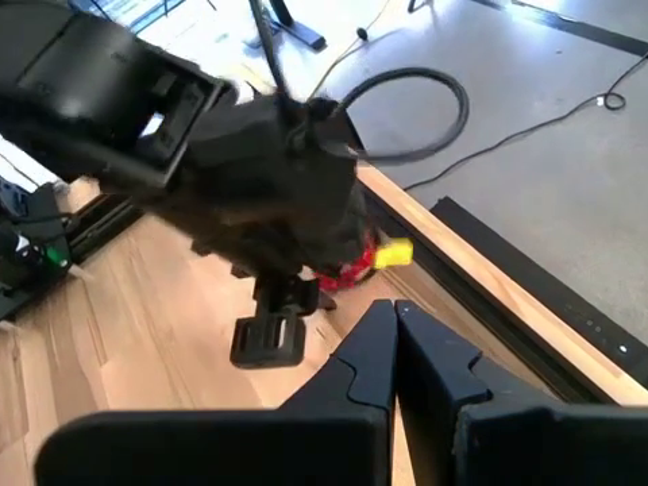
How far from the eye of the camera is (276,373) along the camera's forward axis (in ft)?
1.287

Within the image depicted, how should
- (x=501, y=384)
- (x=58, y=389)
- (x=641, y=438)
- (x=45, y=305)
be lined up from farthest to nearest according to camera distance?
(x=45, y=305) > (x=58, y=389) > (x=501, y=384) > (x=641, y=438)

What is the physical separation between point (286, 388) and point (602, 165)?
1365mm

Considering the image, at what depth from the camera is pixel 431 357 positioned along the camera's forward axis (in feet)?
0.240

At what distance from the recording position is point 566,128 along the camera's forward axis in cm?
145.0

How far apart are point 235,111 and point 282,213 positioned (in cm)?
5.3

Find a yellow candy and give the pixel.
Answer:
(392,253)

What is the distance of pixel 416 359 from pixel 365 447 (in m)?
0.046

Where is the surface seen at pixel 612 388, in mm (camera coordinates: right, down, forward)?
(193, 97, 277)

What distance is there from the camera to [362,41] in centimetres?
219.4

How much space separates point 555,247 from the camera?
124.5cm

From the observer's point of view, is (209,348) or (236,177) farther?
(209,348)

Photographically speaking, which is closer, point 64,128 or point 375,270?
point 64,128

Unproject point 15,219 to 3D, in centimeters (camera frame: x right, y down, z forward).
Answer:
(-40.5, -3.1, 60.3)

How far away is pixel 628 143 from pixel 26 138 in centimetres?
159.9

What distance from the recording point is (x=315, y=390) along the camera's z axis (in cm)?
6.3

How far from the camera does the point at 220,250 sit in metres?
0.285

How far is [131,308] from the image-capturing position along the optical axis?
509 mm
